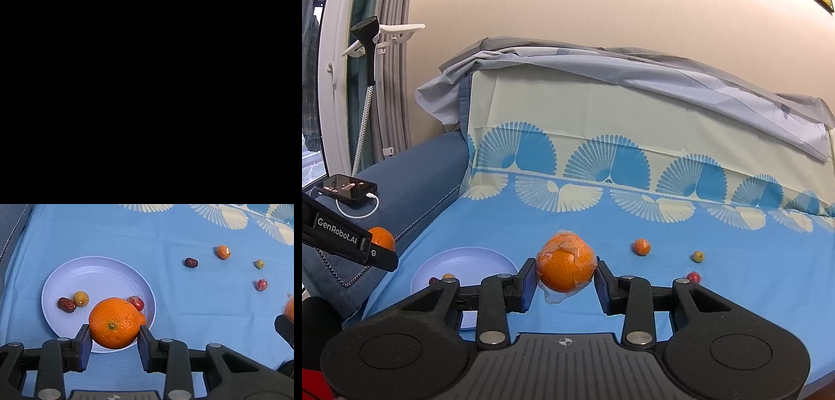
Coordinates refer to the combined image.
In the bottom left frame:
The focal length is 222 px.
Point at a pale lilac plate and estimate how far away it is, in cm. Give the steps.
Location: (92, 274)
Opposite edges: (41, 301), (151, 288)
Size in pixels = sqrt((151 - 41)**2 + (301 - 288)**2) = 111 px
Real size ~ 20.1 cm
Depth = focal length * real size / size in pixels = 222 * 20.1 / 111 = 40.2 cm
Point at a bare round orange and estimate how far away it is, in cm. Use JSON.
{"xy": [114, 323], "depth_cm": 13.2}
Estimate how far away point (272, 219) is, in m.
0.772
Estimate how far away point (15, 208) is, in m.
0.434
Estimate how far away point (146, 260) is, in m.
0.501
